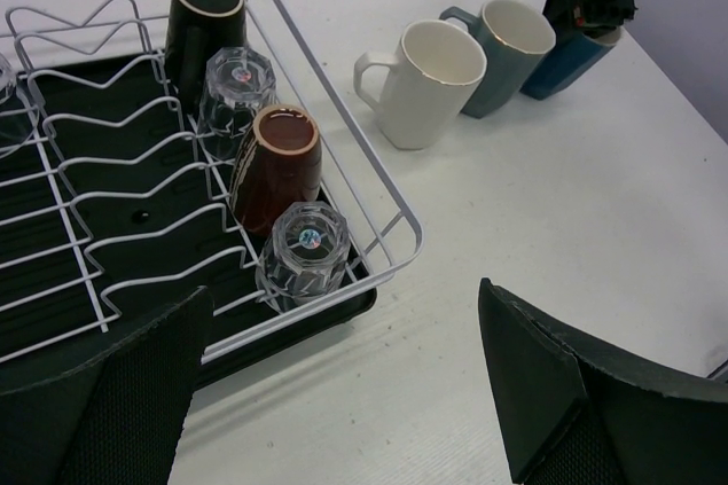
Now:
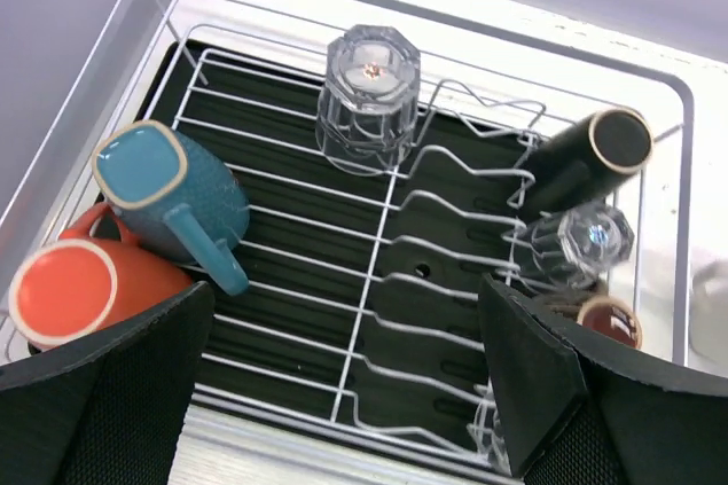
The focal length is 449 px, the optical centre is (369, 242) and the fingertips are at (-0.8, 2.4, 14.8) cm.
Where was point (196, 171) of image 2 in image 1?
out of view
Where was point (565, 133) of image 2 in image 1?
[170, 20]
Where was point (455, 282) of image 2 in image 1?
[176, 211]
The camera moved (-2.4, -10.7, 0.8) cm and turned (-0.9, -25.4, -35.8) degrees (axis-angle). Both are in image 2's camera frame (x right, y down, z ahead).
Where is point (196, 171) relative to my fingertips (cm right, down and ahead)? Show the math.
In image 1: out of view, so can't triangulate
Depth ≈ 26.4 cm
Right of the camera = (x - centre x) × depth / focal length = (196 - 369) × 26.4 / 449 = -10.2 cm
Down from the camera = (y - centre y) × depth / focal length = (171 - 242) × 26.4 / 449 = -4.2 cm
Offset = (right, down, depth) - fingertips = (-10.2, -4.2, 26.4) - (-0.8, 2.4, 14.8) = (-9.4, -6.6, 11.6) cm
Would closing now pinch that exact spot? no
